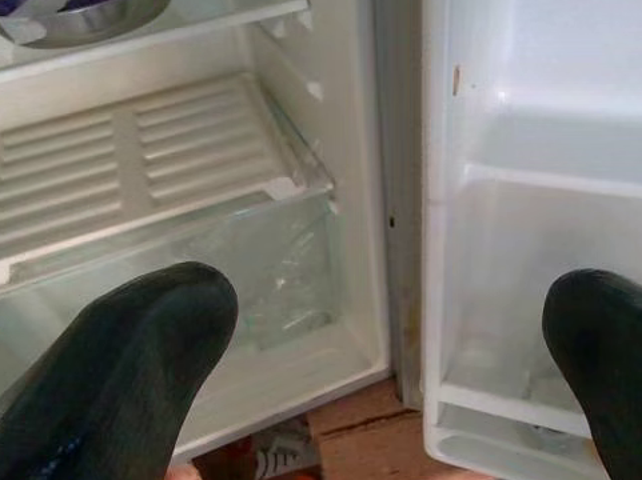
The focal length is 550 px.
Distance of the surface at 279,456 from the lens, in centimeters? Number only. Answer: 76.5
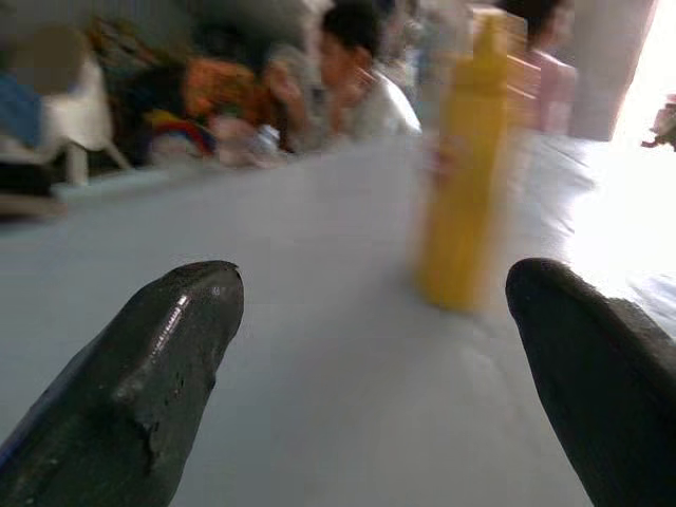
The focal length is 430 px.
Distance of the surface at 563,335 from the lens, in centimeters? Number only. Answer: 8.0
